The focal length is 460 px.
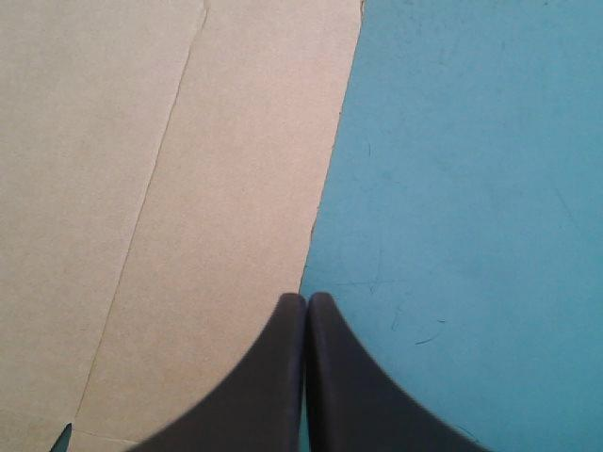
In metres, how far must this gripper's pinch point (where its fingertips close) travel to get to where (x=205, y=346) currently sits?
0.15

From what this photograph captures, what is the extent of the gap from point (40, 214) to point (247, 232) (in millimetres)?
115

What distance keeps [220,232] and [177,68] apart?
104mm

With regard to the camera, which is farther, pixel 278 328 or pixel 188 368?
pixel 188 368

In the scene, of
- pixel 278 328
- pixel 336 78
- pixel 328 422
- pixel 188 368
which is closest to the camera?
pixel 328 422

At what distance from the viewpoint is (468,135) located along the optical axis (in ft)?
0.94

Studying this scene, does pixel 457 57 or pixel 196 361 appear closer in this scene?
pixel 196 361

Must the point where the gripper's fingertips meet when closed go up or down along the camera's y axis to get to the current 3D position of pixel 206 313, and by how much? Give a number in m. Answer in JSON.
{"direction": "down", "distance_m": 0.028}

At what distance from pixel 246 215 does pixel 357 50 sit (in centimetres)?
12.5

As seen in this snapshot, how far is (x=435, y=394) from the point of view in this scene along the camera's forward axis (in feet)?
0.84

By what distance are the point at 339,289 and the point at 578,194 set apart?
156 millimetres

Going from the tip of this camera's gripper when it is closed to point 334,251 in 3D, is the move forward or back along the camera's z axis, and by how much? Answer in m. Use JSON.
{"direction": "forward", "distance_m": 0.146}

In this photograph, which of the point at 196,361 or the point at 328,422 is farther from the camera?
the point at 196,361

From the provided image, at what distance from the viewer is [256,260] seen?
0.870 feet

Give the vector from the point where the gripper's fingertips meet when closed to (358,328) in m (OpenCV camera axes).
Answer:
(0.031, 0.037, 0.139)

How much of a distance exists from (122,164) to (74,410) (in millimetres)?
134

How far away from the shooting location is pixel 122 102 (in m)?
0.28

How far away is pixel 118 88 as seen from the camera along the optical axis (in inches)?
10.97

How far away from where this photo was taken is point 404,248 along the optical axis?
271mm

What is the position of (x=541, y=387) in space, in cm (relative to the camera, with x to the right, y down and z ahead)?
(13.4, 10.2, 26.1)

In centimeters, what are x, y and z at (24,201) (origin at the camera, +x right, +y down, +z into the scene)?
(-15.5, -0.1, 26.3)

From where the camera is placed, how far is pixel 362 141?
282mm

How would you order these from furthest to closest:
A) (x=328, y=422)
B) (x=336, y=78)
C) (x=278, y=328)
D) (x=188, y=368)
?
1. (x=336, y=78)
2. (x=188, y=368)
3. (x=278, y=328)
4. (x=328, y=422)

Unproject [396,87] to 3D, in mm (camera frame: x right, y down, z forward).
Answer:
(59, -73, 289)

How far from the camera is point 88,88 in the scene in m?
0.28

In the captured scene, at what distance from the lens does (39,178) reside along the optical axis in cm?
26.6

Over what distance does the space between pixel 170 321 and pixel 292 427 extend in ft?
0.68
